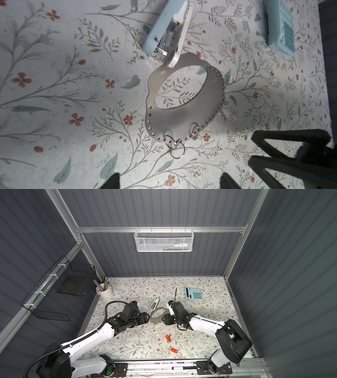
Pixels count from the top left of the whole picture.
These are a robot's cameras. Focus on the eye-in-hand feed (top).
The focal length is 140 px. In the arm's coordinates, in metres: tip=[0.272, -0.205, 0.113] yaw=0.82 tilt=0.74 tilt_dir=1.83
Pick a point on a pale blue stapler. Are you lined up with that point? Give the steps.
Pale blue stapler: pixel (164, 25)
Going straight down, the gripper lands at: (134, 153)
Offset right in the image ~ 0.028 m
Offset up in the image ~ 0.160 m
Image right, in the arm's axes = (cos(yaw), sin(yaw)) = (cos(0.82), sin(0.82)) = (0.682, 0.731)
Image up, in the arm's axes = (-sin(yaw), cos(yaw)) = (-0.731, 0.682)
Move = offset right * image right + offset up * image up = 0.028 * (0.682, 0.731) + 0.160 * (-0.731, 0.682) = (-0.098, 0.130) m
Target = tip + move = (0.272, -0.205) + (-0.098, 0.130) = (0.174, -0.075) m
Distance to move = sqrt((-0.098)**2 + 0.130**2) = 0.163 m
Lined up (within 0.02 m)? 0.163 >= 0.02, so no
